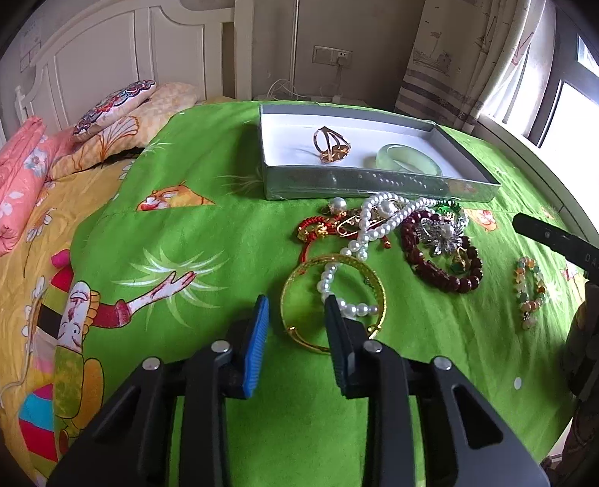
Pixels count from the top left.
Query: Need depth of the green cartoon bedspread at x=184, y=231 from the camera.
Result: 0.158 m
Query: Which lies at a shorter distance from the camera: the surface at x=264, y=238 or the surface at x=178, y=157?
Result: The surface at x=264, y=238
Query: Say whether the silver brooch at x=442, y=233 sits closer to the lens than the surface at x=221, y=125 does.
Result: Yes
